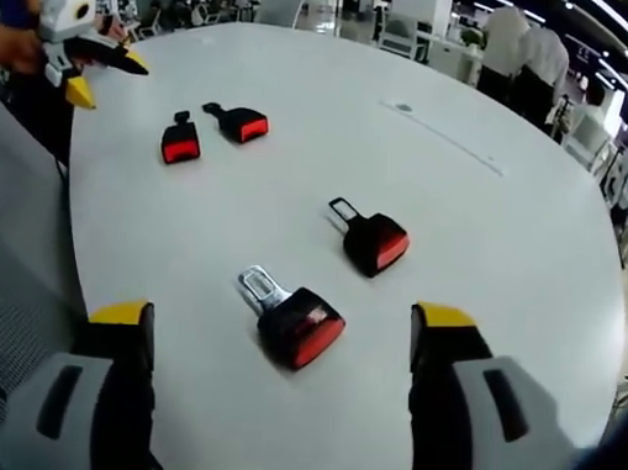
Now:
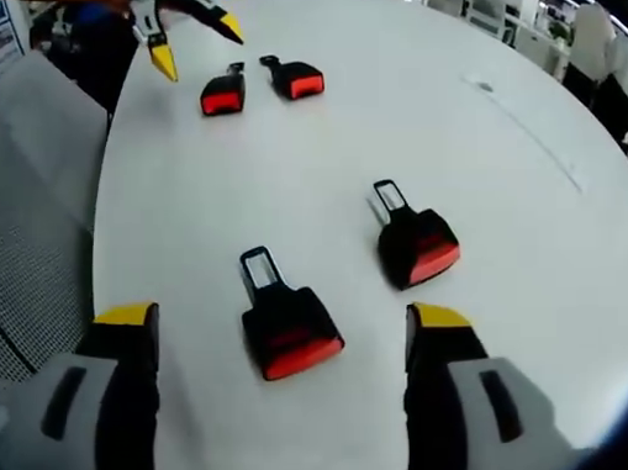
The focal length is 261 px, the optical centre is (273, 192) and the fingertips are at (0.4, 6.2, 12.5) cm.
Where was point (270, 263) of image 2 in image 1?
[265, 277]
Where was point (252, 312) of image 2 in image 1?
[262, 319]
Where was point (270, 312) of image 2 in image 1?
[280, 314]
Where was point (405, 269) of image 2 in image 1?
[371, 261]
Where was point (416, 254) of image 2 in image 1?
[378, 248]
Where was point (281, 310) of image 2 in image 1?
[289, 309]
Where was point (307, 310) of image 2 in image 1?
[310, 302]
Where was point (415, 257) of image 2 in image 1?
[377, 250]
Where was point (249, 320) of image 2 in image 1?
[263, 325]
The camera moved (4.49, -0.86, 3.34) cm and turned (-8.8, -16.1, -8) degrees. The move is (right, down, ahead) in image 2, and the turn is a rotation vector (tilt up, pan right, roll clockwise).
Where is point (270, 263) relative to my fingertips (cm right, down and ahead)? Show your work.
Same point in image 1: (265, 277)
Lens distortion: small
Corrected for the turn = (265, 277) rotated by (8.8, 16.1, 8) degrees = (329, 239)
Disparity in x = 329 - 270 = 59 px
Pixels from centre = 329 - 273 = 56 px
Depth = (focal length * move right - pixels from centre * move ahead) / disparity = (261 * 4.49 - 56 * 3.34) / 59 = (1171.89 - 187.04) / 59 = 984.85 / 59 = 16.7 cm
Right of the camera ~ -0.1 cm
Down from the camera ~ 4.7 cm
Offset = (right, down, depth) - fingertips = (-0.1, 4.7, 16.7) - (0.4, 6.2, 12.5) = (-0.5, -1.5, 4.2) cm
Is that point where the fingertips would close? no
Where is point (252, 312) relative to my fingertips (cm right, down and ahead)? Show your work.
Same point in image 1: (262, 319)
Lens distortion: small
Corrected for the turn = (262, 319) rotated by (8.8, 16.1, 8) degrees = (320, 277)
Disparity in x = 320 - 252 = 68 px
Pixels from centre = 320 - 273 = 47 px
Depth = (focal length * move right - pixels from centre * move ahead) / disparity = (261 * 4.49 - 47 * 3.34) / 68 = (1171.89 - 156.98) / 68 = 1014.91 / 68 = 14.9 cm
Right of the camera ~ -1.3 cm
Down from the camera ~ 7.5 cm
Offset = (right, down, depth) - fingertips = (-1.3, 7.5, 14.9) - (0.4, 6.2, 12.5) = (-1.7, 1.3, 2.4) cm
Is that point where the fingertips would close? no
